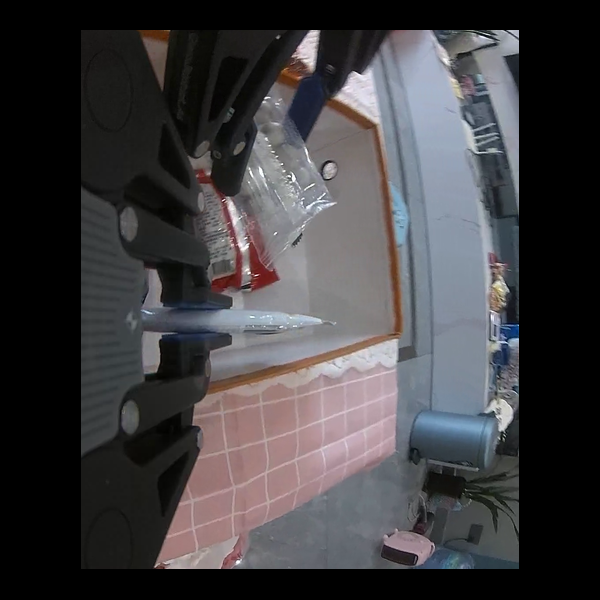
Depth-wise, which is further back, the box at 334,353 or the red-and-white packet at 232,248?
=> red-and-white packet
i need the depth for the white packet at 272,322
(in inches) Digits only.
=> 5.3
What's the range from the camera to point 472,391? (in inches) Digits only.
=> 55.7
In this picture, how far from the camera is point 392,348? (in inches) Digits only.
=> 19.7
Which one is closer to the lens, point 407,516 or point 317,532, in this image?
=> point 317,532
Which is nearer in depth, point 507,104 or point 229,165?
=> point 229,165
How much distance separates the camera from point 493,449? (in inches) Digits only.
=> 48.0
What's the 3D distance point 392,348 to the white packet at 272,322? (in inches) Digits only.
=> 15.9
